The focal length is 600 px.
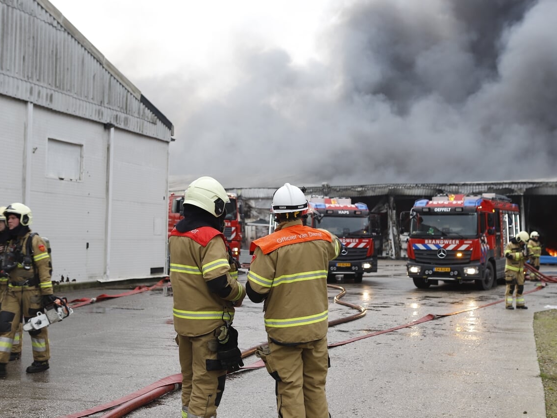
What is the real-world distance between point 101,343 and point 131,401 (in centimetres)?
307

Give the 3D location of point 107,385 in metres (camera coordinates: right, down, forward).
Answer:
(-1.53, 1.58, 5.36)

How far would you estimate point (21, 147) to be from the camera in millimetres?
13437

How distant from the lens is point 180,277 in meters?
3.71

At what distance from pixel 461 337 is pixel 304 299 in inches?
201

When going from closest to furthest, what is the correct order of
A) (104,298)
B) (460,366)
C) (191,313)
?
(191,313), (460,366), (104,298)

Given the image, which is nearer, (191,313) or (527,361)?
(191,313)

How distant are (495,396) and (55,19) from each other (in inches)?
526

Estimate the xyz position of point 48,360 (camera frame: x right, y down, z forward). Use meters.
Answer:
(-2.28, 1.50, 5.94)

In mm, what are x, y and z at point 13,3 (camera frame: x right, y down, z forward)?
(-5862, -4552, 13250)

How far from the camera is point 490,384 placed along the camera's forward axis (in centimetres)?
545

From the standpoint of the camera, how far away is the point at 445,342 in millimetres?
7647

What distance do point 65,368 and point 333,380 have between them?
107 inches

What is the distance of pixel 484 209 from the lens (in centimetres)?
1579

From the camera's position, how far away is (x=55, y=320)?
5.90m

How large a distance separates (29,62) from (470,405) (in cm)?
1247

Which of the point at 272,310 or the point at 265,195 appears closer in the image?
the point at 272,310

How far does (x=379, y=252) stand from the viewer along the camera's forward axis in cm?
3211

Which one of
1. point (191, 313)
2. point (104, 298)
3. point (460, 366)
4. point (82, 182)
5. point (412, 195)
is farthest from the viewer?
point (412, 195)

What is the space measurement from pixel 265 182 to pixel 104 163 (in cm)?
1918

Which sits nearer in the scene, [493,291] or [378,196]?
[493,291]

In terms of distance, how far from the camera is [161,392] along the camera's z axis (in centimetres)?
495

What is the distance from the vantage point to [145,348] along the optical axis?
715 centimetres
